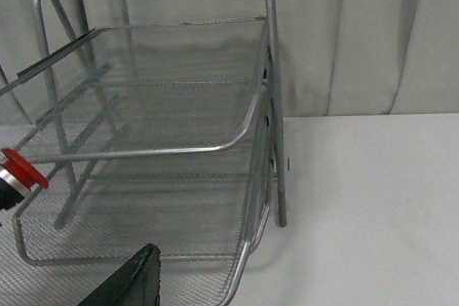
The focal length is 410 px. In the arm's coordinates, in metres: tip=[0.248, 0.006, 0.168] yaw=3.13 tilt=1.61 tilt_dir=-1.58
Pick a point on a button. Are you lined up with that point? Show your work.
Button: pixel (24, 169)
Going straight down, the gripper lands: below the image
Gap right in the image ≈ -0.194 m
Gap up in the image ≈ 0.175 m
Image right, in the arm's axes = (cos(yaw), sin(yaw)) = (cos(3.13), sin(3.13)) = (-1.000, 0.012)
Image up, in the arm's axes = (-sin(yaw), cos(yaw)) = (-0.012, -1.000)
Move = gap right × image right + gap up × image up = -0.194 × (-1.000, 0.012) + 0.175 × (-0.012, -1.000) = (0.192, -0.177) m
Target = tip + move = (0.248, 0.006) + (0.192, -0.177) = (0.440, -0.171) m
Length of the move = √(0.192² + (-0.177)²) = 0.261 m
Lined up (within 0.02 m)? 0.261 ≥ 0.02, so no
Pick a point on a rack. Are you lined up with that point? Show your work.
Rack: pixel (256, 97)
Going straight down, the gripper lands: below the image
Gap right in the image ≈ -0.030 m
Gap up in the image ≈ 0.260 m
Image right, in the arm's axes = (cos(yaw), sin(yaw)) = (cos(3.13), sin(3.13)) = (-1.000, 0.012)
Image up, in the arm's axes = (-sin(yaw), cos(yaw)) = (-0.012, -1.000)
Move = gap right × image right + gap up × image up = -0.030 × (-1.000, 0.012) + 0.260 × (-0.012, -1.000) = (0.027, -0.260) m
Target = tip + move = (0.248, 0.006) + (0.027, -0.260) = (0.275, -0.254) m
Length of the move = √(0.027² + (-0.260)²) = 0.261 m
Lined up (within 0.02 m)? 0.261 ≥ 0.02, so no
